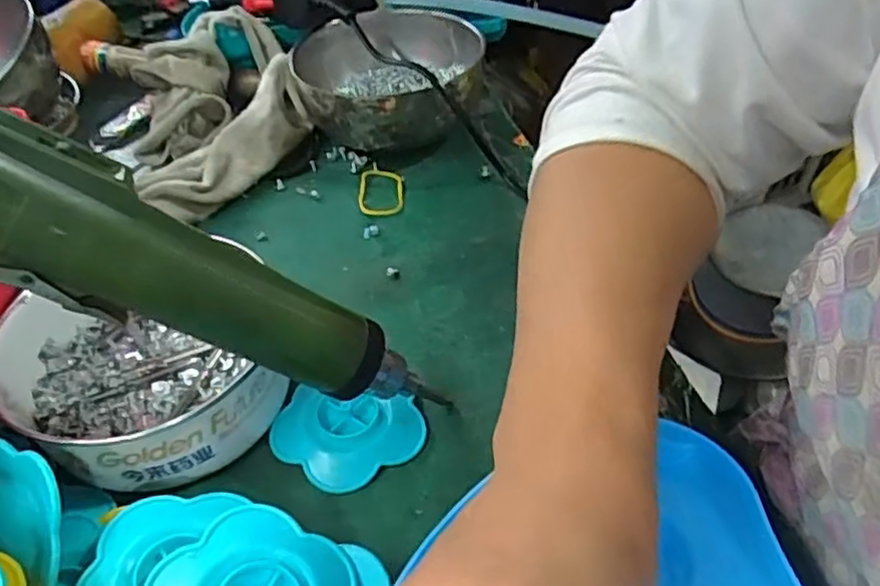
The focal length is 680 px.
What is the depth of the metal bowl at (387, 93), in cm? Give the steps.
Opposite edges: (292, 73), (483, 73)
Real size ≈ 15.1 cm
Size in the image = 483 - 292 = 191 px
Distance from the camera = focal length * real size / size in the image = 680 * 15.1 / 191 = 53.8 cm
